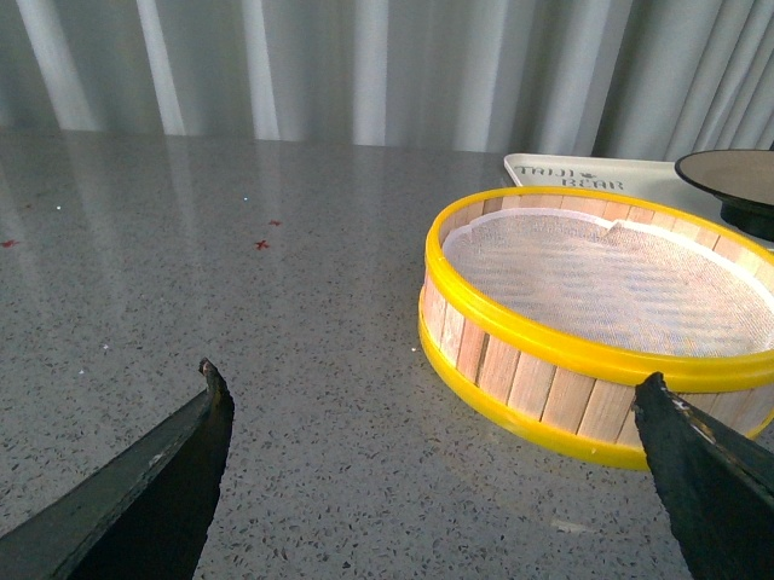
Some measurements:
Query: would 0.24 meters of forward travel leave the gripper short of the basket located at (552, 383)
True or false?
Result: false
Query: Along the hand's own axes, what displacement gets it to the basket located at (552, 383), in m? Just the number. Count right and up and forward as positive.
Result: 0.070, -0.080, 0.099
